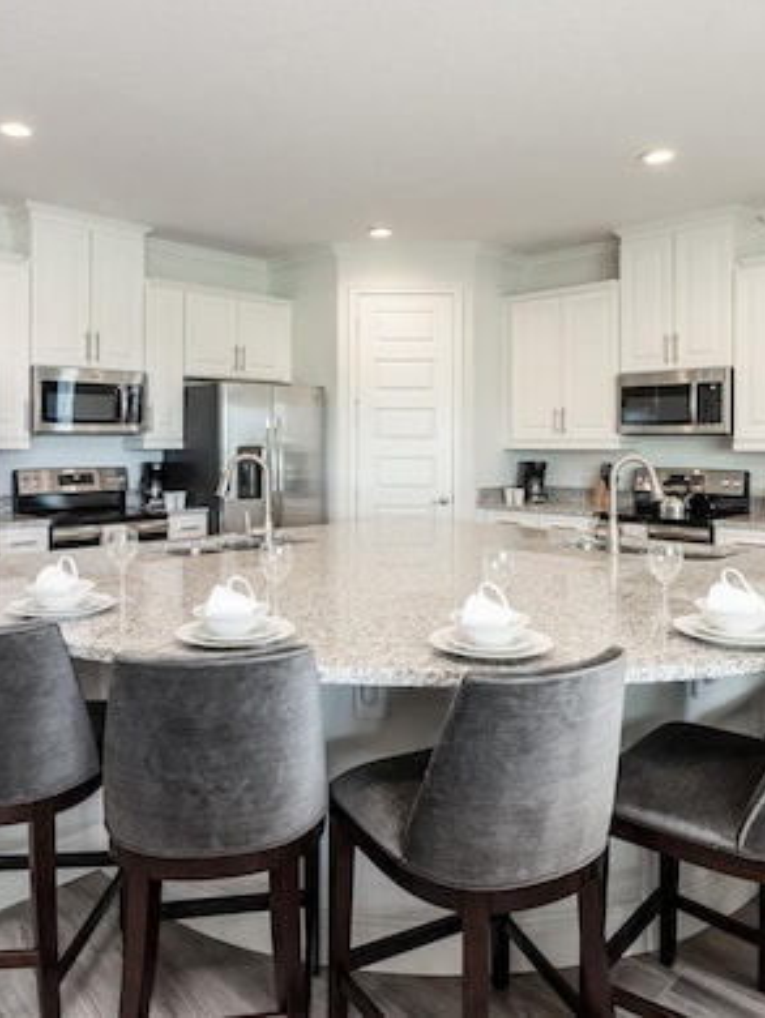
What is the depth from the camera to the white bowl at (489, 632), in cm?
158.0
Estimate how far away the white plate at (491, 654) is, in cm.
159.7
